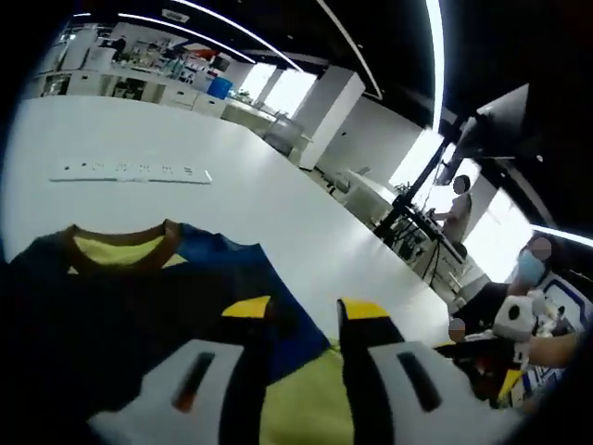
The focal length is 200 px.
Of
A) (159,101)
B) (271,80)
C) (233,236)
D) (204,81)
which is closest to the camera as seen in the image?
(233,236)

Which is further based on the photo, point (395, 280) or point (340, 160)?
point (340, 160)

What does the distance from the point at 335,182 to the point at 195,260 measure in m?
2.87

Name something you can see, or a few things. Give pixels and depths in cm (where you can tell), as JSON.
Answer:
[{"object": "shirt", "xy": [139, 306]}, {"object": "brown collar", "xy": [120, 243]}, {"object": "long white strip", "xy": [130, 172]}, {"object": "white table", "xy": [232, 199], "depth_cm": 30.7}]

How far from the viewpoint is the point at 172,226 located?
17.9 cm

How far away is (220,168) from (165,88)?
189.7 cm

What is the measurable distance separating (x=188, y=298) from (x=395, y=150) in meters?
4.87

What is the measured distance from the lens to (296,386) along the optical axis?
0.382ft

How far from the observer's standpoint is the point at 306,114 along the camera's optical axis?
3.86 meters

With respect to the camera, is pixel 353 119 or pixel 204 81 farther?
pixel 353 119

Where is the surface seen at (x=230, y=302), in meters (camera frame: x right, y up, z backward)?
(-0.066, -0.076, -0.155)

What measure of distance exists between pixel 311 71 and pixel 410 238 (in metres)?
5.15

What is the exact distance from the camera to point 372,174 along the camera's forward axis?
4436 millimetres

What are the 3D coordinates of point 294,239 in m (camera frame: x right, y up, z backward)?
(-0.016, -0.035, -0.314)

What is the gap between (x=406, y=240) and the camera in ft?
6.34

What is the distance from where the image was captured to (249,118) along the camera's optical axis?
2448 millimetres

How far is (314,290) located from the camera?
24.0 centimetres

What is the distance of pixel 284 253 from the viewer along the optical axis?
27.1 cm
